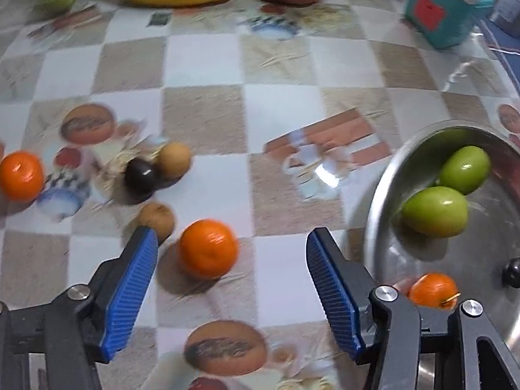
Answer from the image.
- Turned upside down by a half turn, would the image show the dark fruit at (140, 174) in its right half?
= yes
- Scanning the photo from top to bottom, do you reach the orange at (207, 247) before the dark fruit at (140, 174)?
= no
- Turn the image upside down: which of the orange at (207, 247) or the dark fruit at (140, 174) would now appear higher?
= the orange
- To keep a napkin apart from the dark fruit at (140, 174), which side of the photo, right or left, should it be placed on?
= right
